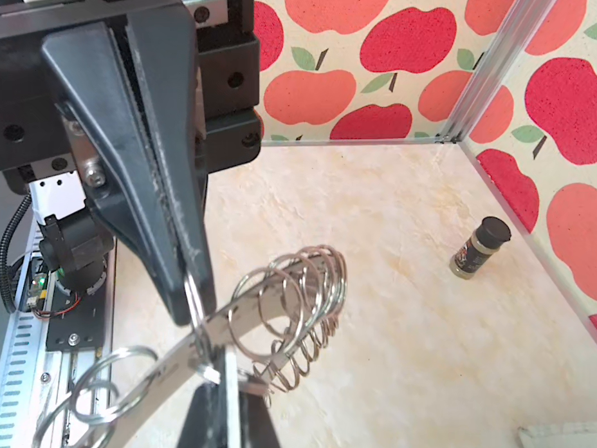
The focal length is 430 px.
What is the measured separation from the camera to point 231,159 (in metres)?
0.173

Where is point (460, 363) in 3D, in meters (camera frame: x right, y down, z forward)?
(0.214, 0.173, 0.676)

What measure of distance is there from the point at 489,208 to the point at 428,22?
34.3 centimetres

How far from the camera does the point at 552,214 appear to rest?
2.783 ft

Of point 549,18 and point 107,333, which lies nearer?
point 107,333

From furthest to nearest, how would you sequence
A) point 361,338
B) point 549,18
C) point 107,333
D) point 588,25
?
point 549,18 > point 588,25 > point 361,338 > point 107,333

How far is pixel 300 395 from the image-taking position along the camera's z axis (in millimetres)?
588

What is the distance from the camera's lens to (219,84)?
0.527ft

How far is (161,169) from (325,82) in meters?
0.780

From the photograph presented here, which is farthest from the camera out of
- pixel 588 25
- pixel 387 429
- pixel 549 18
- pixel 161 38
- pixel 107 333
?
pixel 549 18

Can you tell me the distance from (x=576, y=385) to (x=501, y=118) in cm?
45.8

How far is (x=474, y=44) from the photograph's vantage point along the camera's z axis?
0.870 metres

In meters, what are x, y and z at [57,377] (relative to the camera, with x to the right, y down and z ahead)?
(-0.296, 0.175, 0.513)

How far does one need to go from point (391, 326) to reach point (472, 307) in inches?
5.66

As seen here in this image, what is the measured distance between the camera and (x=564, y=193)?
825mm

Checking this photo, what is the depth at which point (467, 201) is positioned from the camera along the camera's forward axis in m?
0.878

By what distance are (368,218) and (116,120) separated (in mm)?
708

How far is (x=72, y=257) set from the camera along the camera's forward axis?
47.7 cm

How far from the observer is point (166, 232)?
98mm

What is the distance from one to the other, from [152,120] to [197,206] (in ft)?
0.083

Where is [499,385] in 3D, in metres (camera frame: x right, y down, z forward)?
(0.260, 0.196, 0.673)

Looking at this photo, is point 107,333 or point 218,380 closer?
point 218,380
